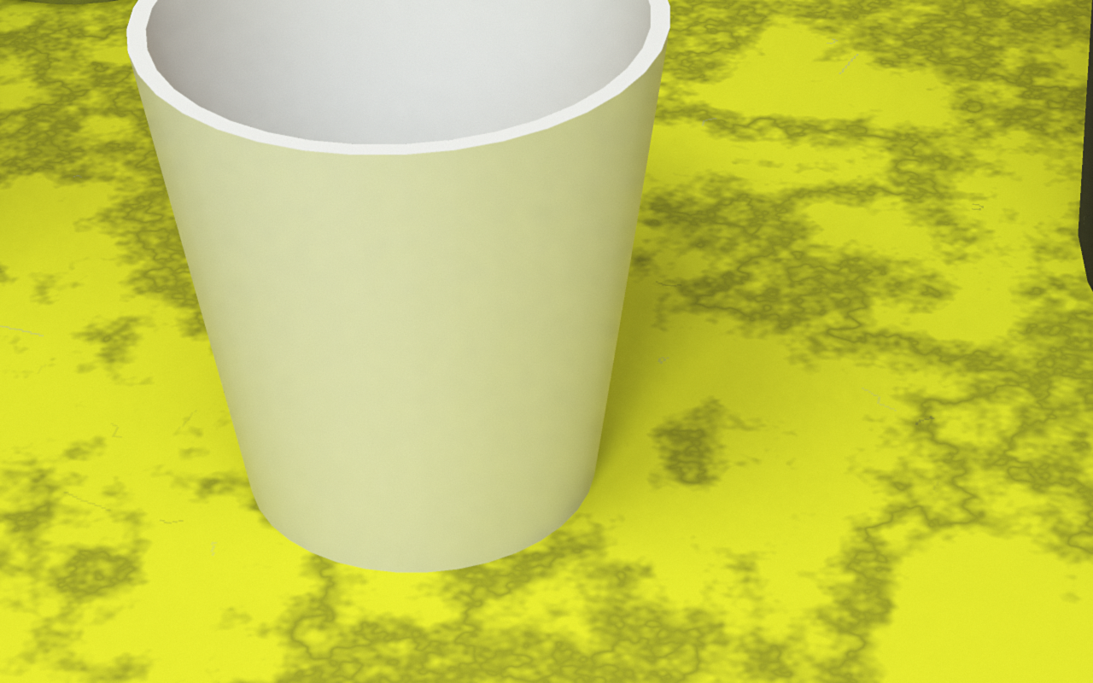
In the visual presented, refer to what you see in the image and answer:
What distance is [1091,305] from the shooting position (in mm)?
563

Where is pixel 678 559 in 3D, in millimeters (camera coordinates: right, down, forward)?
(22, 36, 502)

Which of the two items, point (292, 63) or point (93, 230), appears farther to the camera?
point (93, 230)

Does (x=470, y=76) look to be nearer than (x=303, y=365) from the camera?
No

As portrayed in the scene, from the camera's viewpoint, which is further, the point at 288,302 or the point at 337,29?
the point at 337,29

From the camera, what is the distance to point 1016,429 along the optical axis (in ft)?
1.740

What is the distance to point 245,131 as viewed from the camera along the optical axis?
44.7cm

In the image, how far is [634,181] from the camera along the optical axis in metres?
0.476

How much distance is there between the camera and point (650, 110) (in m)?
0.471

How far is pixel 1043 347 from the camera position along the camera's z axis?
0.552m

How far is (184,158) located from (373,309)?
0.037 m

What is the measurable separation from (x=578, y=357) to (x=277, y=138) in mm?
68

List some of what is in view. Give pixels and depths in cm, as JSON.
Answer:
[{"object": "cup", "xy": [410, 265], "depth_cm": 45.5}]

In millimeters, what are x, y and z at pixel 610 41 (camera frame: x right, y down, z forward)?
(11, -49, 498)

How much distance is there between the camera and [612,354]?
1.650 ft

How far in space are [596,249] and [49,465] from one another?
11.5 cm

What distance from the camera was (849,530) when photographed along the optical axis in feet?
1.664

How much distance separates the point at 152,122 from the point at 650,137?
79 millimetres
